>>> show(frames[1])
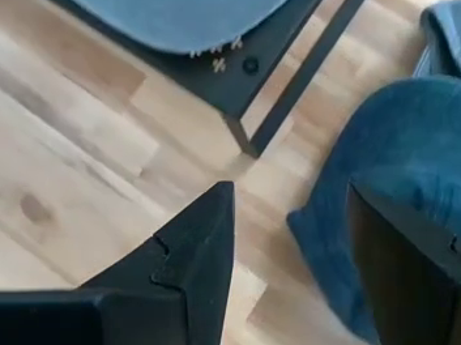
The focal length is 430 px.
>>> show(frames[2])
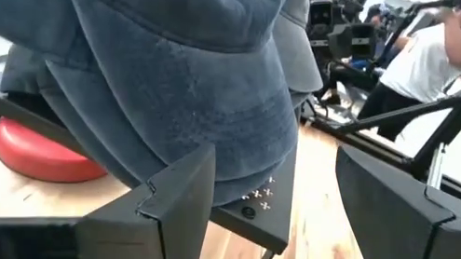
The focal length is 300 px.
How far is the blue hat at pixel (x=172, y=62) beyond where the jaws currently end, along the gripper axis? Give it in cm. 7.1
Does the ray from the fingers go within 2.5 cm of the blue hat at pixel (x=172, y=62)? No.
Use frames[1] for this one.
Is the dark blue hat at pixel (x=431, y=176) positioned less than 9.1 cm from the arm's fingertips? No.
